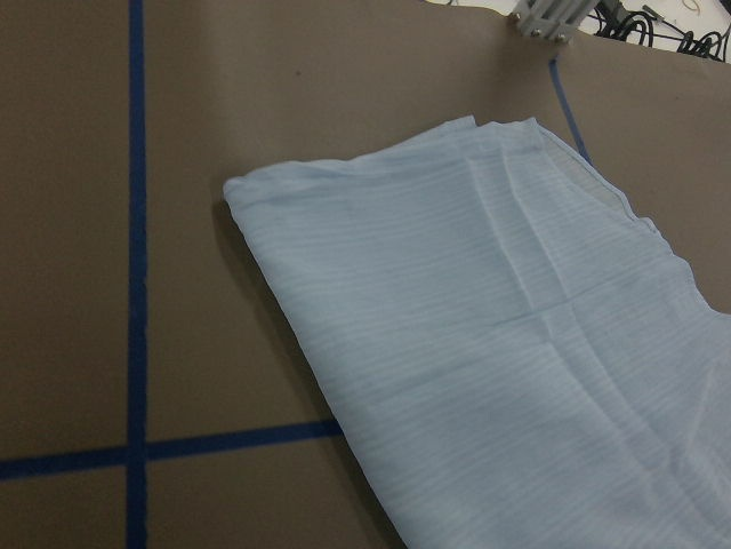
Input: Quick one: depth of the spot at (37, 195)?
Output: 0.315 m.
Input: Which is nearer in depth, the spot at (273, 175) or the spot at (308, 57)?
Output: The spot at (273, 175).
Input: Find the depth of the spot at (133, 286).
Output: 0.311 m.
